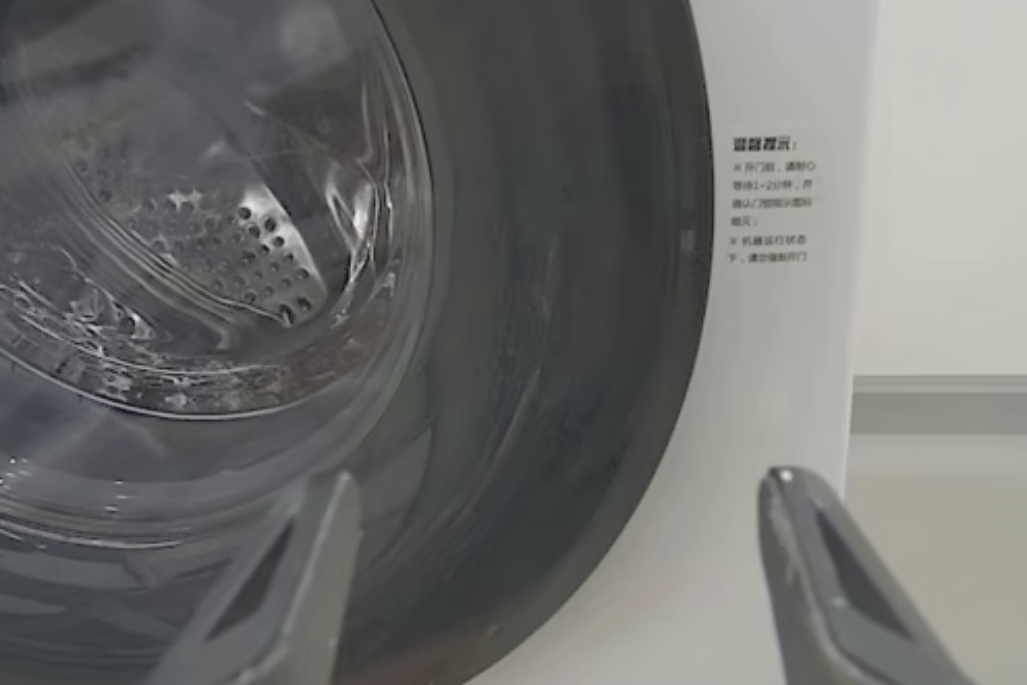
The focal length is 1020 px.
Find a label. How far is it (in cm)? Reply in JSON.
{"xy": [770, 160], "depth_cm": 36.2}
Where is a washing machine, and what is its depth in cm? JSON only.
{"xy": [79, 88], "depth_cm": 40.3}
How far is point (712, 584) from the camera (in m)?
0.460
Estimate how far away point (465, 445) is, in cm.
40.6
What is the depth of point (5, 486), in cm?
44.7
